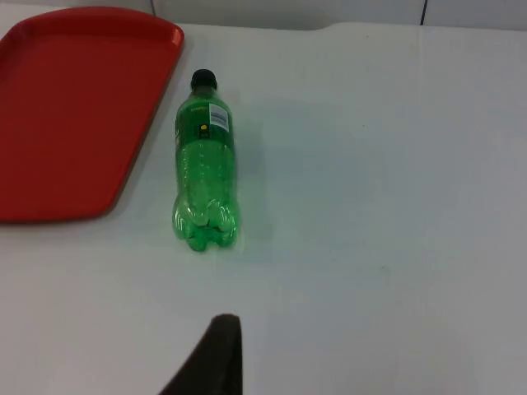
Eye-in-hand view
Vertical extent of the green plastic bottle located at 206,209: 0.06 meters
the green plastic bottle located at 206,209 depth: 0.46 meters
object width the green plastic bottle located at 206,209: 0.06 meters
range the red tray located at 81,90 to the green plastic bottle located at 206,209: 0.30 meters
